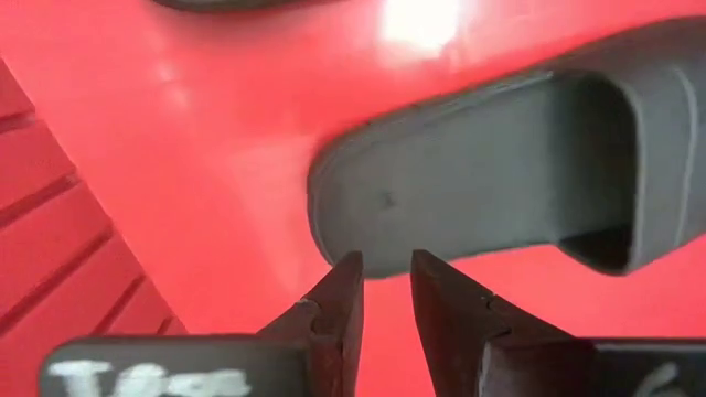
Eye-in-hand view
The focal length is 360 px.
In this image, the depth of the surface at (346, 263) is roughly 0.09 metres.
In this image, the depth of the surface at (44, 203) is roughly 0.15 metres.
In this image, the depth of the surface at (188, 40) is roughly 0.16 metres.
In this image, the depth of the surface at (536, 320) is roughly 0.06 metres.
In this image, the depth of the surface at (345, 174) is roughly 0.18 metres.
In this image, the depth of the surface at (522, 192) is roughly 0.18 metres.
